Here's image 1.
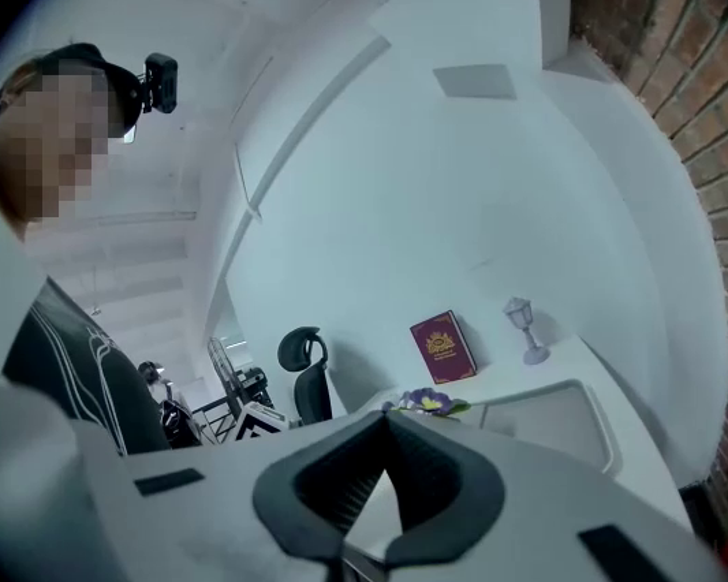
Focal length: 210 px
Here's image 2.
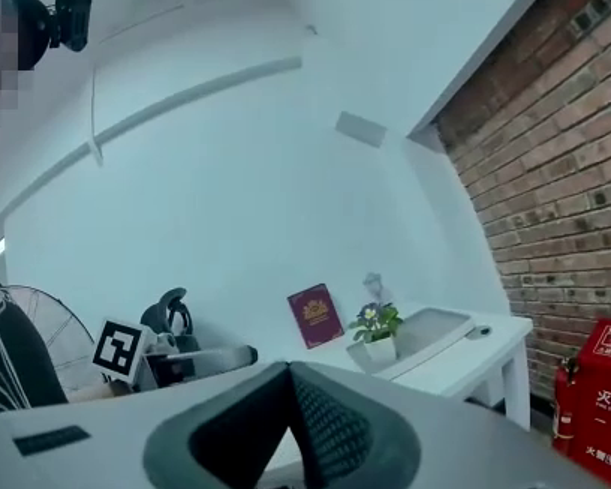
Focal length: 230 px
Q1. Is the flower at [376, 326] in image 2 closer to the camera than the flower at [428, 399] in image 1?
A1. nope

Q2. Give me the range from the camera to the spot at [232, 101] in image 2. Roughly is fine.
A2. 1001mm

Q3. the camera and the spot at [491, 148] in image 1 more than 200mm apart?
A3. yep

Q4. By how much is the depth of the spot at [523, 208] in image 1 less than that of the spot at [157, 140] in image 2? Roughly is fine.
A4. 494mm

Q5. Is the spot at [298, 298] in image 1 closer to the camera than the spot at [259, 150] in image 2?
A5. nope

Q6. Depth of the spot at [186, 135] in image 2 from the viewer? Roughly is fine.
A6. 958mm

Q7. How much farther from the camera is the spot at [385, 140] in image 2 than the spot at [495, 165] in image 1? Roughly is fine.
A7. 468mm

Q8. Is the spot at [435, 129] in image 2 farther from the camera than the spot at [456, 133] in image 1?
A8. yep

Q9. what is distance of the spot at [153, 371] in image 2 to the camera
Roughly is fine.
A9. 191mm

